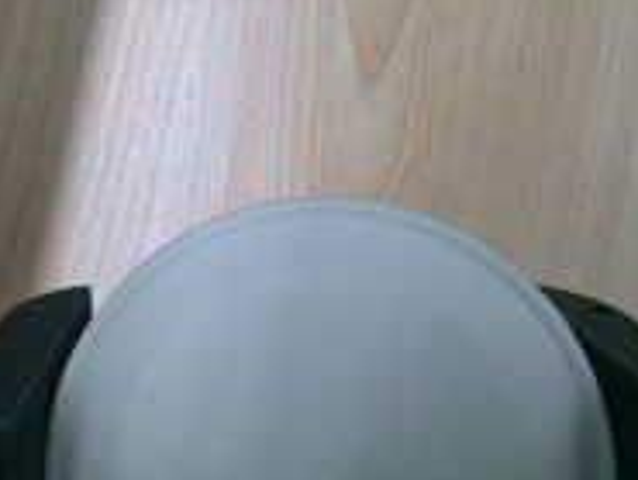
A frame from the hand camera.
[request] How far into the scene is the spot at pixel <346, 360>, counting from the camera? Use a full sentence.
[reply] The range from the camera to the spot at pixel <346, 360> is 82 mm.
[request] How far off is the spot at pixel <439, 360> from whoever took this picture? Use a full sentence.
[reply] The distance from the camera to the spot at pixel <439, 360> comes out to 83 mm.
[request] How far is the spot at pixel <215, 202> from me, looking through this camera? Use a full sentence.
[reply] The spot at pixel <215, 202> has a depth from the camera of 267 mm.
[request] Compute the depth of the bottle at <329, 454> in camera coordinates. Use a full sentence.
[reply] The distance between the lens and the bottle at <329, 454> is 79 mm.
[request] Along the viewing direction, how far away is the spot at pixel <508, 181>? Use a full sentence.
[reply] From the lens, the spot at pixel <508, 181> is about 273 mm away.
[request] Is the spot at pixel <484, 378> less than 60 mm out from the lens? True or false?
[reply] False.
